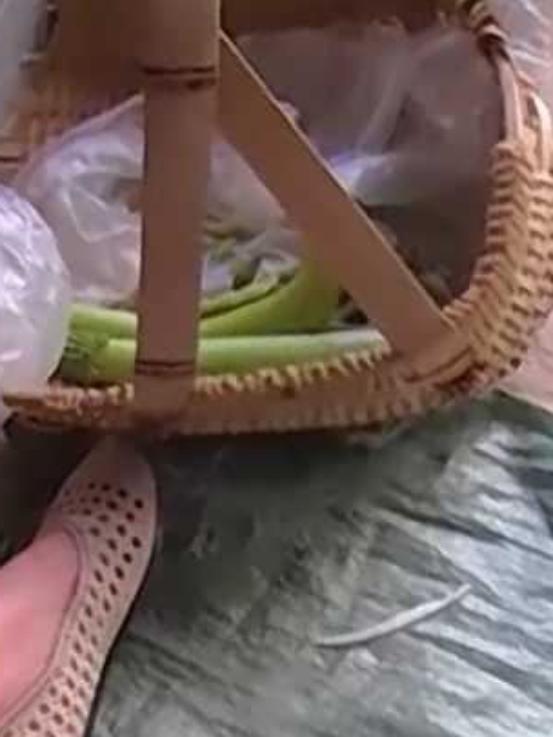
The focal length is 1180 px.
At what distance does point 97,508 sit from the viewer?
26.60 inches

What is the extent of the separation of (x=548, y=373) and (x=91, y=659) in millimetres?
417

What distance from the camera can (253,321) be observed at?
797 mm

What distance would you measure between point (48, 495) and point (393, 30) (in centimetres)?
43.6

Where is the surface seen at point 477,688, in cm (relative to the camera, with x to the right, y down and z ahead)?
(11.6, 18.7, 70.7)

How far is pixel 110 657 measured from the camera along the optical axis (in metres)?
0.66

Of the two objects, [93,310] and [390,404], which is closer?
[390,404]

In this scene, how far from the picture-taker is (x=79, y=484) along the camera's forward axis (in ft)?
2.35

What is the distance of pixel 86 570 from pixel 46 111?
435 mm

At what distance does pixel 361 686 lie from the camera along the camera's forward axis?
2.300 feet

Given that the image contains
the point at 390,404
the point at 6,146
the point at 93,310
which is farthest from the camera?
the point at 6,146

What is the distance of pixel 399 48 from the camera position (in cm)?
88.4

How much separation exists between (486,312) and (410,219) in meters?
0.24

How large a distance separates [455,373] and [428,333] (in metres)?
0.07

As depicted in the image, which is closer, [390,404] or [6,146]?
[390,404]

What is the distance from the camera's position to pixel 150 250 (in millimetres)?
577

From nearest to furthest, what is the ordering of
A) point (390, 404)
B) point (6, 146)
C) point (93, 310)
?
point (390, 404) → point (93, 310) → point (6, 146)

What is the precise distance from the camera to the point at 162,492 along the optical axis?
718mm

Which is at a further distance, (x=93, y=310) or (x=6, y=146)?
(x=6, y=146)

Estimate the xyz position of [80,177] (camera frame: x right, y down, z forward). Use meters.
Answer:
(-0.147, -0.143, 0.880)

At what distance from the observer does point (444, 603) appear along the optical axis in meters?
0.74

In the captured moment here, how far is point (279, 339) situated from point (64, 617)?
0.24 meters

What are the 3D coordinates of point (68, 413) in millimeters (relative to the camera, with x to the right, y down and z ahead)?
(-120, 26, 672)
